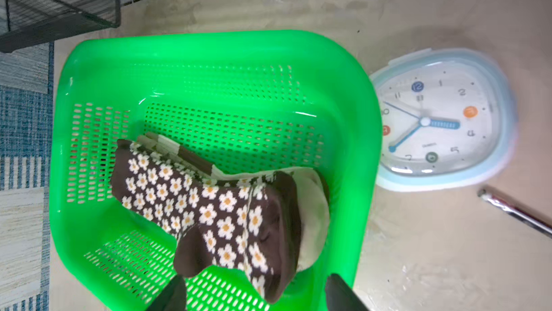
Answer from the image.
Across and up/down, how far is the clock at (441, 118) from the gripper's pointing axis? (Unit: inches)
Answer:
right: 5.3 in and up: 1.5 in
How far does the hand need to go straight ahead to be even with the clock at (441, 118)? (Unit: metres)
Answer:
roughly 0.102 m
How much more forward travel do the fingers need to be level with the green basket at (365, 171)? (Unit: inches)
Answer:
roughly 2.4 in
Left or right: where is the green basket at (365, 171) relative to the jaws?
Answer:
right
